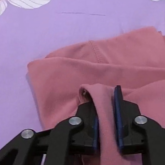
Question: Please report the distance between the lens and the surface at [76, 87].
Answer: 128 mm

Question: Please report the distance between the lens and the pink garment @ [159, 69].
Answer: 146 mm

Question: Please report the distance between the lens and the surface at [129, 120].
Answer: 86 mm

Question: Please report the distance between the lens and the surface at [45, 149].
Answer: 75 mm

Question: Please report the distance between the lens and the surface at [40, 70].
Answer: 132 mm

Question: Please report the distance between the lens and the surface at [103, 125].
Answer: 90 mm

